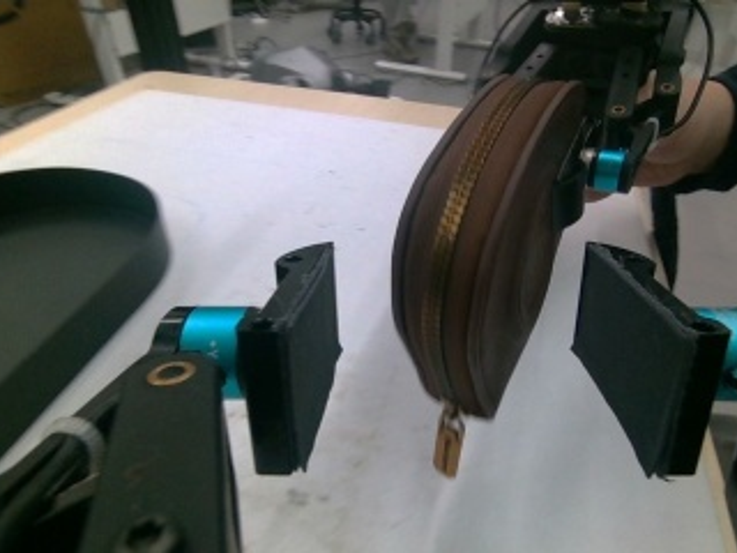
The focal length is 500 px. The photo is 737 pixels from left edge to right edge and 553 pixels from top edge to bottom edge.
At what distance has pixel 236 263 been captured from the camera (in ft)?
1.034

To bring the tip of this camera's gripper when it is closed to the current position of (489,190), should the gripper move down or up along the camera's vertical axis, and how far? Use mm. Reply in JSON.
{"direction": "up", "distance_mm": 30}

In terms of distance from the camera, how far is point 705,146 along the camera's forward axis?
27.5 centimetres

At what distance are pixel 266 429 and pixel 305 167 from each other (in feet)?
1.168

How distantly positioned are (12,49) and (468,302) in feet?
8.511

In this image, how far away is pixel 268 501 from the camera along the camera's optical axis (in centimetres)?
19.5

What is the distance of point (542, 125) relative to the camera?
0.143 meters

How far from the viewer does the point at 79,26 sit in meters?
2.220

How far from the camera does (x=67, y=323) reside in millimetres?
234

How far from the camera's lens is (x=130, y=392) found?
6.6 cm

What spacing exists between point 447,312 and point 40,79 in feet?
8.662

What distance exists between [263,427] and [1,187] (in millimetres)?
346

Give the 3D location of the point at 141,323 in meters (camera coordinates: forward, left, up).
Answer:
(0.273, 0.118, -0.025)

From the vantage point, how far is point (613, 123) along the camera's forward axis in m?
0.183

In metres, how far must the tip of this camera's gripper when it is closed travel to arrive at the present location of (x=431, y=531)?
0.116

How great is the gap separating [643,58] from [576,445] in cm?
16.8

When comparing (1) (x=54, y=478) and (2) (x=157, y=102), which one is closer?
(1) (x=54, y=478)

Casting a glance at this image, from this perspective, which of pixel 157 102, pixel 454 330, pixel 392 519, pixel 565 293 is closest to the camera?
pixel 454 330

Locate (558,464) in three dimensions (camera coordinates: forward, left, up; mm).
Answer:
(206, -81, -80)

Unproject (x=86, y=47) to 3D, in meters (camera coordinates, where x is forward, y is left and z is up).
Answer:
(2.275, 1.225, 1.002)

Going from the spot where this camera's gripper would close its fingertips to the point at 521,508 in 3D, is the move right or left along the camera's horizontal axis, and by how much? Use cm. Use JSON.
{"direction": "right", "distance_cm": 4.0}

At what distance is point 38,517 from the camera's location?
61 mm

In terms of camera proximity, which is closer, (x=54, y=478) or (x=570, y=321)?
(x=54, y=478)

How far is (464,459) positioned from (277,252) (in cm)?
17.7

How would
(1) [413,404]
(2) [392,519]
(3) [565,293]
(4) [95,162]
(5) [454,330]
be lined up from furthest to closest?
(4) [95,162]
(3) [565,293]
(1) [413,404]
(2) [392,519]
(5) [454,330]

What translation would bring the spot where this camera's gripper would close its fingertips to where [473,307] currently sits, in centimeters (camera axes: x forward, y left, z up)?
(2.4, -0.8, -0.2)

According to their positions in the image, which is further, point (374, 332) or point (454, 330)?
point (374, 332)
